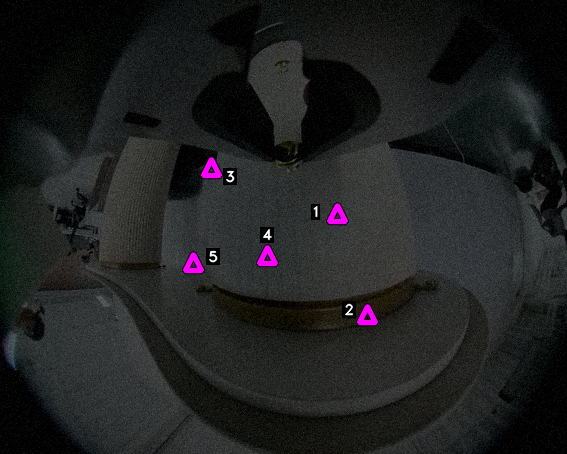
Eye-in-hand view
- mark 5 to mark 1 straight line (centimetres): 84.8
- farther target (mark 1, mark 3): mark 3
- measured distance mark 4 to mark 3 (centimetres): 92.3
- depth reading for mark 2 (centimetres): 9.6
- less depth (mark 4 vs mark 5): mark 4
